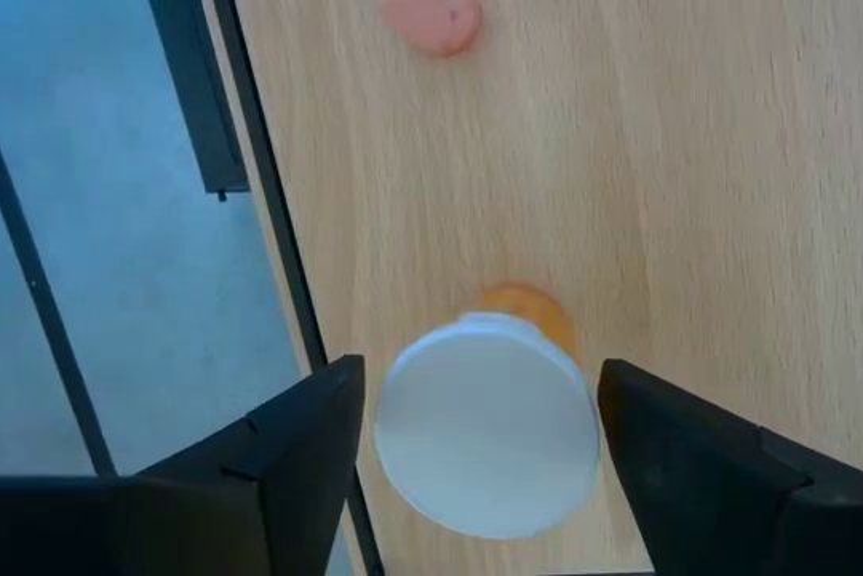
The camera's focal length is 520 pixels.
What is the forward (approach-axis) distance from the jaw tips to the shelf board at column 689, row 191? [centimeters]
I'd say 4.9 centimeters.
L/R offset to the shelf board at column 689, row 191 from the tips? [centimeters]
My estimate is 6.0 centimeters right.
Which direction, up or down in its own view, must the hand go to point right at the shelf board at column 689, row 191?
The answer is up.
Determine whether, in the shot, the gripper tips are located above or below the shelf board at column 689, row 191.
The gripper tips appear below the shelf board at column 689, row 191 in the shot.
